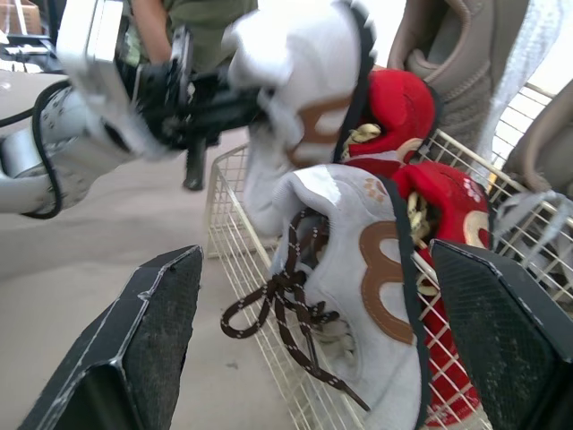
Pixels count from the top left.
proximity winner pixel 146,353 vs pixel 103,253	pixel 146,353
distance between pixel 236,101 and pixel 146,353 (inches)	7.1
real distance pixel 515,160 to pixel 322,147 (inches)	4.8
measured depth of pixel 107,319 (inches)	2.6
